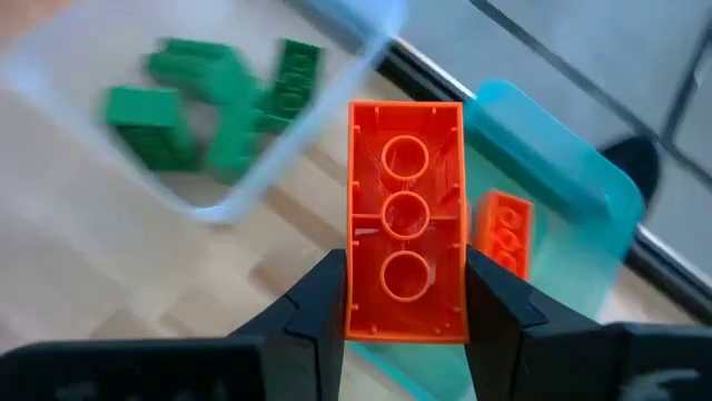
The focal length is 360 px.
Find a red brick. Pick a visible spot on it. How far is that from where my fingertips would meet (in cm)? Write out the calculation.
Where the fingertips would meet: at (396, 262), depth ≈ 10.9 cm
Red brick: at (406, 233), depth ≈ 9.9 cm
Ahead = object depth − fingertip depth = 9.9 − 10.9 = -1.0 cm
Right of the fingertips ≈ 0.2 cm
Down from the fingertips ≈ -1.0 cm
Straight-line distance = √(ahead² + right² + down²) = √((-1.0)² + 0.2² + (-1.0)²) = 1.4 cm
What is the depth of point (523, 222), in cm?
25.2
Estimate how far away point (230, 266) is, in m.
0.223
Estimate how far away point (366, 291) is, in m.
0.096
